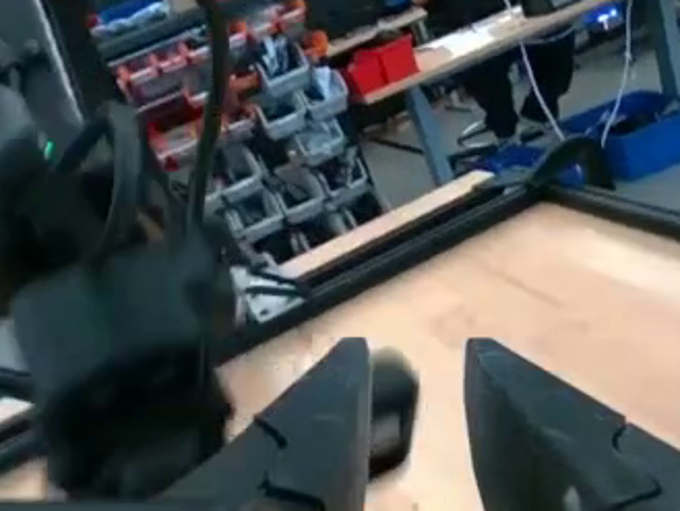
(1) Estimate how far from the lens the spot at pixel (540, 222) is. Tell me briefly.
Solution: Depth: 26.4 inches.
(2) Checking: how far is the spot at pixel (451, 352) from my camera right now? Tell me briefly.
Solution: The spot at pixel (451, 352) sits about 20.5 inches away.
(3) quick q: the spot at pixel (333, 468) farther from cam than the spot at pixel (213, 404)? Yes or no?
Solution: no
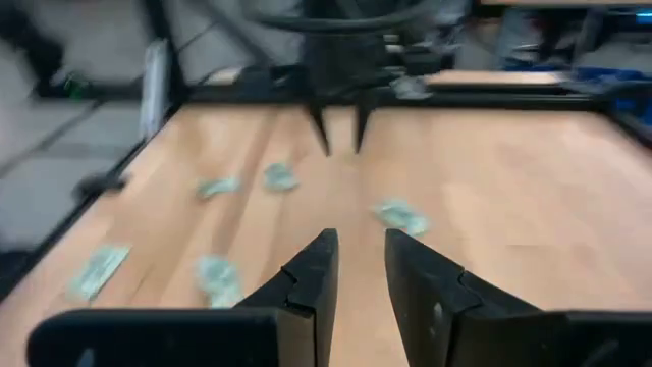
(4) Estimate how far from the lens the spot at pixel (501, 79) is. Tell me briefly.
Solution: Depth: 25.6 inches.
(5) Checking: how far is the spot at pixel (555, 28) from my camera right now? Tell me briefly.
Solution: The spot at pixel (555, 28) sits about 90.3 inches away.
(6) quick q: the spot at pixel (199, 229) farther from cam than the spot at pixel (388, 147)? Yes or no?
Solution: no
